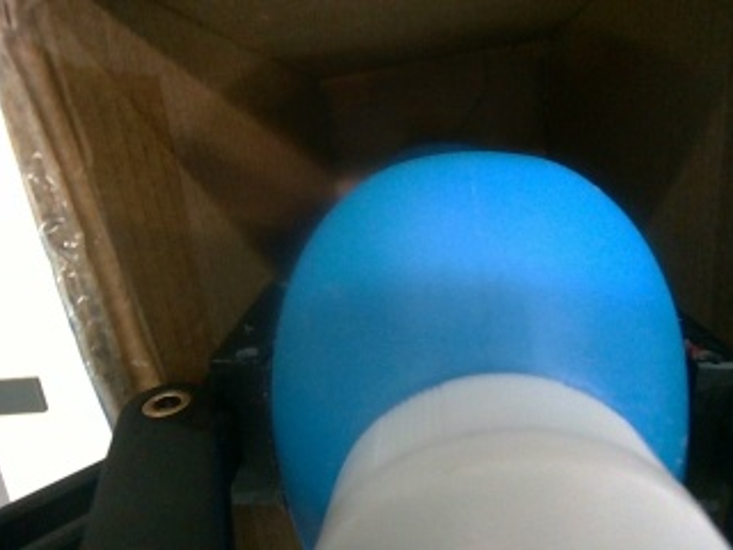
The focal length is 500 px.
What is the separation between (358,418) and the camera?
0.222ft

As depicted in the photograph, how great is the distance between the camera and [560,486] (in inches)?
1.71

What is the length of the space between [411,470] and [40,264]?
30.1 centimetres

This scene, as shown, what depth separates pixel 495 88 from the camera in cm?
22.6

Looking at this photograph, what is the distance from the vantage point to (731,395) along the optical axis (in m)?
0.07

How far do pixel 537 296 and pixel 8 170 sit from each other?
0.988ft

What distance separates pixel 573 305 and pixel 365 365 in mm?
29

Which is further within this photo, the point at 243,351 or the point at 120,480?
the point at 243,351

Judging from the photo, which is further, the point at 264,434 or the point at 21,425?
the point at 21,425

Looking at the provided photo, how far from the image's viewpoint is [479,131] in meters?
0.23

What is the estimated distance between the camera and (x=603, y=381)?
6.5 cm

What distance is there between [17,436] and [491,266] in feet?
1.17

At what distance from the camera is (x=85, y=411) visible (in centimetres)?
30.9

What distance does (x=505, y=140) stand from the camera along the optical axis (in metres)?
0.23

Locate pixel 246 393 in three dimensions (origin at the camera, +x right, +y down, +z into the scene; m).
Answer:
(-0.018, 0.018, 0.078)

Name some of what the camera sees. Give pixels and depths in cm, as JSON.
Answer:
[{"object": "blue-and-white bottle", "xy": [477, 344], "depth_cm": 6.5}]

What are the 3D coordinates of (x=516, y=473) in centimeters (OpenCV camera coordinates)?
(1.4, 1.8, 4.5)
